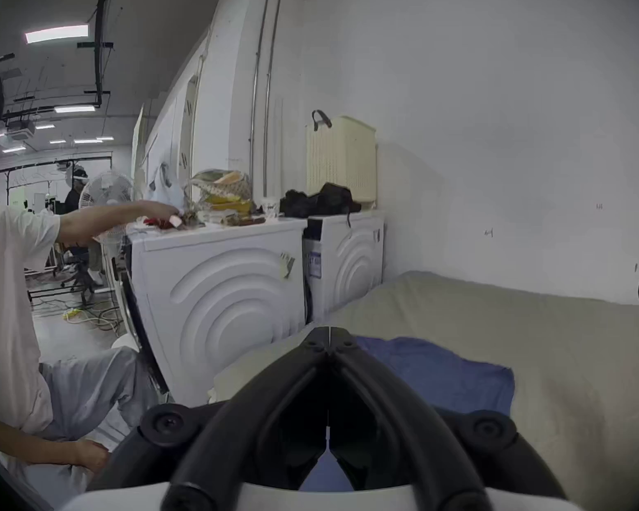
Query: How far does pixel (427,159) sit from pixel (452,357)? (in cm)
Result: Approx. 107.7 centimetres
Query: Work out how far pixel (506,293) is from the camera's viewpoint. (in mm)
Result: Approx. 902 millimetres
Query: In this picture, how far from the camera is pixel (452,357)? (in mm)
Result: Approx. 536 millimetres
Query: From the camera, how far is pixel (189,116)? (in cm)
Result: Approx. 193.1 centimetres
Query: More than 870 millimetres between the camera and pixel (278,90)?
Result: Yes
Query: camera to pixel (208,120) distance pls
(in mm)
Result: Approx. 1604 millimetres
